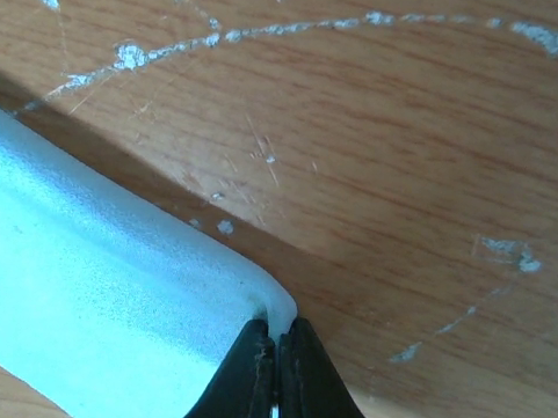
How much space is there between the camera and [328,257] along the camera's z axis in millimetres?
91

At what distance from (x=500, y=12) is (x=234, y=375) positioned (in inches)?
2.78

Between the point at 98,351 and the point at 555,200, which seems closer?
the point at 555,200

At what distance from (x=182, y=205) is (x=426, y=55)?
55 mm

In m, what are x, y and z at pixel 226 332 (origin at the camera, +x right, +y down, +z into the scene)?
(-0.011, 0.026, 0.098)

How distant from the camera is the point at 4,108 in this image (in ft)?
0.31

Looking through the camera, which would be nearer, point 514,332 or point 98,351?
point 514,332

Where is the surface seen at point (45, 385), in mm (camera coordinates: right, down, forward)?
(-59, 45, 117)

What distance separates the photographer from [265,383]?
0.07 metres

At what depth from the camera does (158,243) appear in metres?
0.09

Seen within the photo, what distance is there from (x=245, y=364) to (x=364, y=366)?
0.03 meters

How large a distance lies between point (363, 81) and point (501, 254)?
0.04 metres

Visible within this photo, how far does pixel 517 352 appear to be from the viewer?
8.9cm

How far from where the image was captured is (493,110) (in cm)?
7.6

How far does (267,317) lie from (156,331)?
2.8cm

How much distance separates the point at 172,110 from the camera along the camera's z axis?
0.09m

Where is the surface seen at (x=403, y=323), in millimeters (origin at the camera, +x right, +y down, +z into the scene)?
(25, 23, 92)

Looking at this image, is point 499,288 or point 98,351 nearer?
point 499,288

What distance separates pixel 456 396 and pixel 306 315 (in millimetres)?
34

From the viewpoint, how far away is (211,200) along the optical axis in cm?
9.2

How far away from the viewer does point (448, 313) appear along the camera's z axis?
0.09 m
